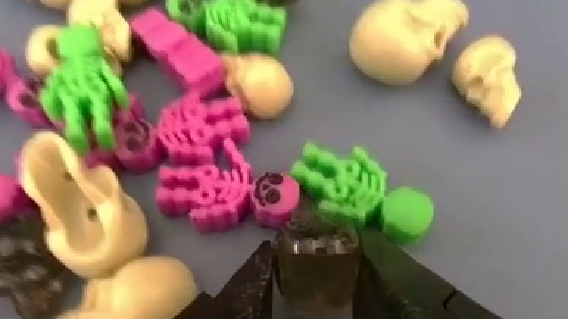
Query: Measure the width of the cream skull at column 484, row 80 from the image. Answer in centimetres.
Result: 1.8 cm
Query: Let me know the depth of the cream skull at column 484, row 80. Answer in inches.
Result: 4.8 in
